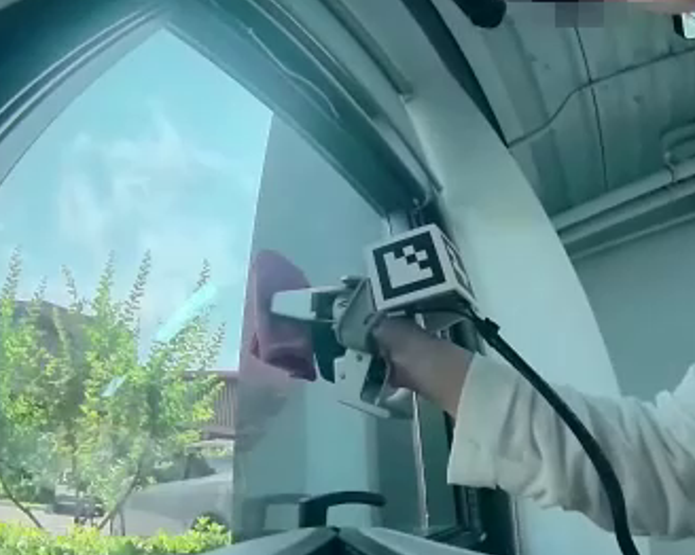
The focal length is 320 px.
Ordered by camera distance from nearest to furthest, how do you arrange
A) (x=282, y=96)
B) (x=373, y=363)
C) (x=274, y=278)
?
(x=373, y=363) → (x=274, y=278) → (x=282, y=96)

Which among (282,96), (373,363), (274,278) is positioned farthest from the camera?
(282,96)

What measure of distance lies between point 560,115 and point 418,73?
0.979 meters

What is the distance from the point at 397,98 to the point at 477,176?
51.5 centimetres

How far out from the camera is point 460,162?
35.85 inches

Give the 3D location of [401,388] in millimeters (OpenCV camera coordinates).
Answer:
(51, 100, 279)

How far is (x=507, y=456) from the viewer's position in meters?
0.214

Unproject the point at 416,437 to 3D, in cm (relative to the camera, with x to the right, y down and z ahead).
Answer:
(13.2, 29.0, 53.4)

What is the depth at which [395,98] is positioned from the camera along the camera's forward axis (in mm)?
1123

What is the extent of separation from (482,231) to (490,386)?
0.596m

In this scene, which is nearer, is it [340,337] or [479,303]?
[340,337]

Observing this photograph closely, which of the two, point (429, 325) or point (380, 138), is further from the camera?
point (380, 138)

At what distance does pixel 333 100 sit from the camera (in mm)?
627

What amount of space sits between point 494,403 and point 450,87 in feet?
3.955

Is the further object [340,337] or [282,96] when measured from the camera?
[282,96]

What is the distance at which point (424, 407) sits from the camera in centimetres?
55.4

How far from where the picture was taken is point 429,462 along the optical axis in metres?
0.494

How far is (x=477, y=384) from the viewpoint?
24.1 cm

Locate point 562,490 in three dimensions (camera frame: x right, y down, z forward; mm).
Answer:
(182, 161, 195)

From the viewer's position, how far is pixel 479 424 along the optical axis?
22.7cm

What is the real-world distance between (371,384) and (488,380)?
0.099 m

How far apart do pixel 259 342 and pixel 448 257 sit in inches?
7.83

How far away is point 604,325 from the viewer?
1.741 metres
